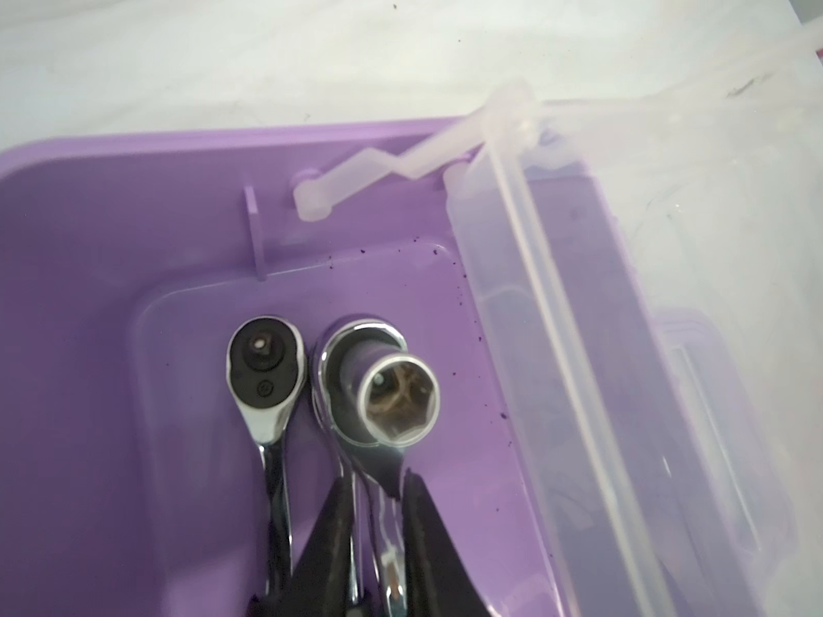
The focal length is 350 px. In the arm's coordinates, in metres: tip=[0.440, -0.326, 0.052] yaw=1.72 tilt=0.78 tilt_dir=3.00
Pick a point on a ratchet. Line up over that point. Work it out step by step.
Ratchet: pixel (383, 469)
Where the gripper would land: (375, 500)
Error right in the image ≈ 0.002 m
Error up in the image ≈ 0.008 m
Image right, in the arm's axes = (cos(yaw), sin(yaw)) = (cos(1.72), sin(1.72)) = (-0.149, 0.989)
Image up, in the arm's axes = (-sin(yaw), cos(yaw)) = (-0.989, -0.149)
Move = error right × image right + error up × image up = 0.002 × (-0.149, 0.989) + 0.008 × (-0.989, -0.149) = (-0.008, 0.001) m
New position = tip + move = (0.440, -0.326) + (-0.008, 0.001) = (0.432, -0.325) m
Length of the move = √((-0.008)² + 0.001²) = 0.008 m
Lined up already (within 0.02 m)? 0.008 < 0.02, so yes
